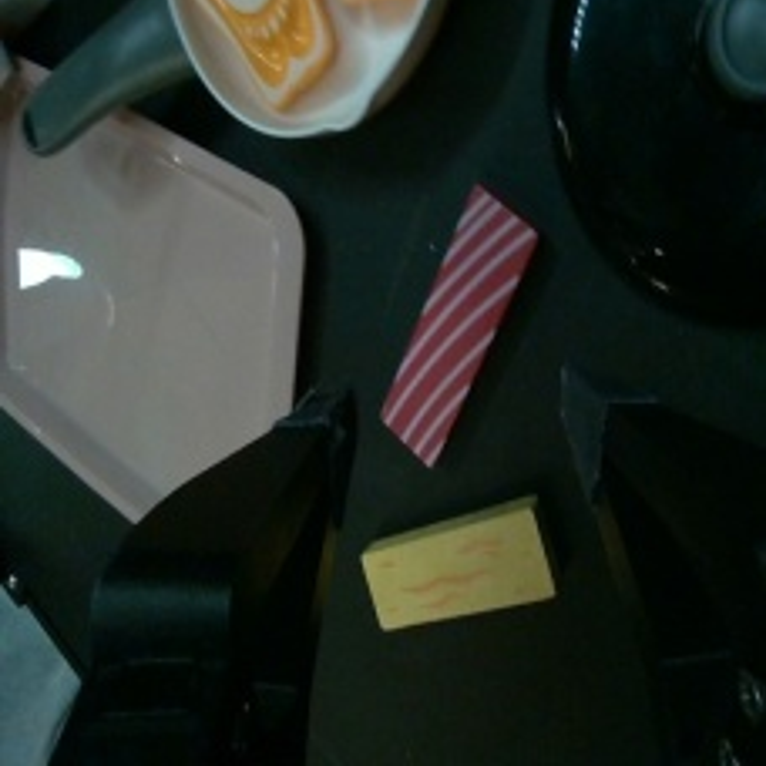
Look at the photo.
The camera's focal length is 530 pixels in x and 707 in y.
Input: How much jaw opening does the red striped strip at x=461, y=317 require?
Output: 2.6 centimetres.
Input: Which has the larger depth value, the slab at x=136, y=310 or the yellow block at x=461, y=566?
Output: The slab.
